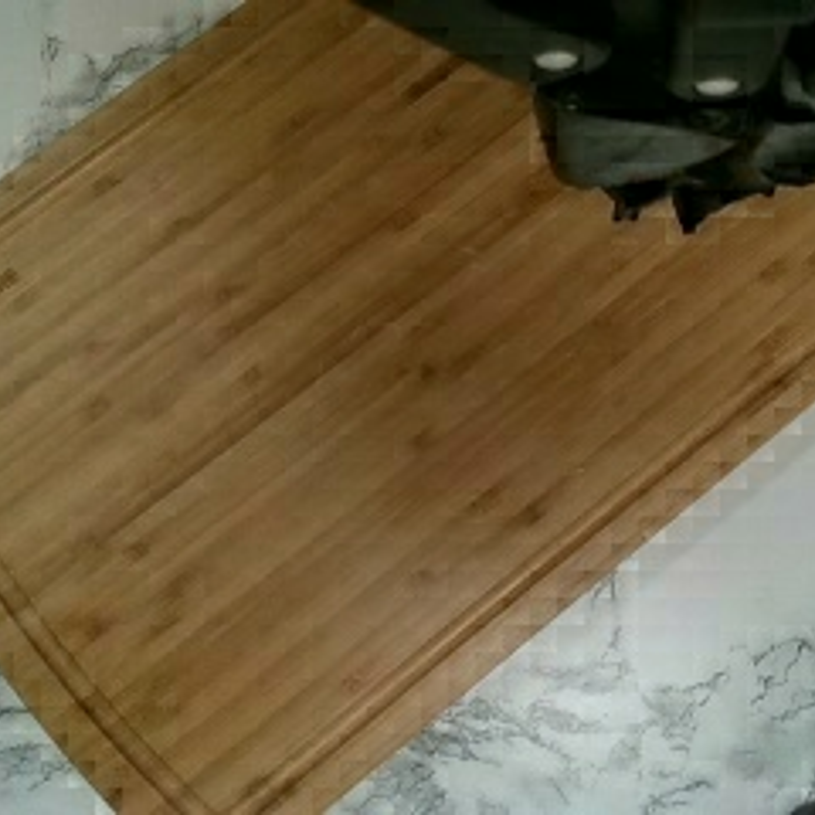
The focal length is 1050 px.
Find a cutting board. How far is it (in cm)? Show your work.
Location: (388, 443)
Edges: (160, 67), (590, 584)
Size in pixels = √((590 − 160)² + (584 − 67)²) = 672 px
Actual size ≈ 29.4 cm
Distance = focal length × actual size / size in pixels = 1050 × 29.4 / 672 = 45.9 cm
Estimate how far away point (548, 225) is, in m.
0.44
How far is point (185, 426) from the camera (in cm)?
43.3
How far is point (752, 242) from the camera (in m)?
0.44
